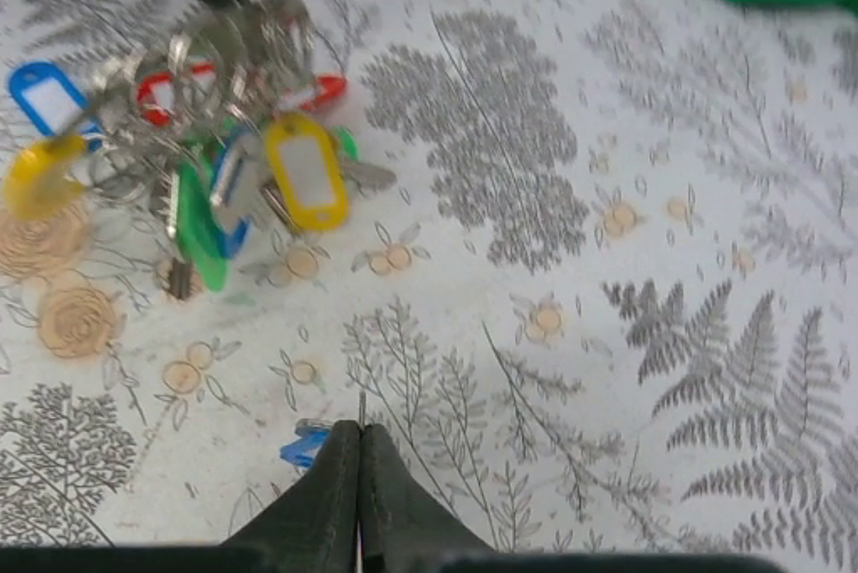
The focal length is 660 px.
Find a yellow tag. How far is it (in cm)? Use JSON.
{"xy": [299, 148], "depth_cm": 22.5}
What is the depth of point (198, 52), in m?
0.14
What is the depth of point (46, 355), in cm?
22.4
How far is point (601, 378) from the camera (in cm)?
23.9
